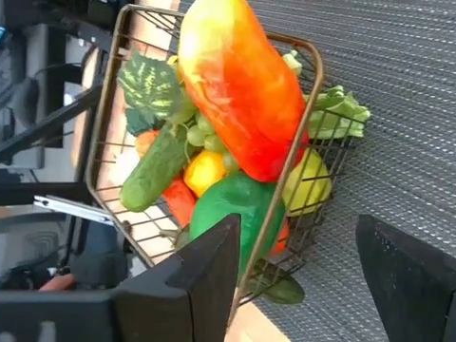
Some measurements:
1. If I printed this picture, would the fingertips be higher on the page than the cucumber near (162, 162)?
no
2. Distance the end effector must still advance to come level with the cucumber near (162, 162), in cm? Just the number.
15.0
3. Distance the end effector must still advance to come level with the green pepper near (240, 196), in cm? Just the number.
10.6
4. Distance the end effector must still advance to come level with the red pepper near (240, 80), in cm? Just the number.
7.6
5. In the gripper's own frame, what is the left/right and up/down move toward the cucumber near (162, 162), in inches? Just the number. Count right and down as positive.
-4.0, 1.1
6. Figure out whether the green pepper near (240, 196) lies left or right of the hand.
left
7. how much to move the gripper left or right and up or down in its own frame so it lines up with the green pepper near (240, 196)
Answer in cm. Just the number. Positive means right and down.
-3.2, 3.8
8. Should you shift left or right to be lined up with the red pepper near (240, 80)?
left
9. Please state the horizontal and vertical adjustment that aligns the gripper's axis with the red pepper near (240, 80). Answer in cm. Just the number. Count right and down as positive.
-2.7, -4.4
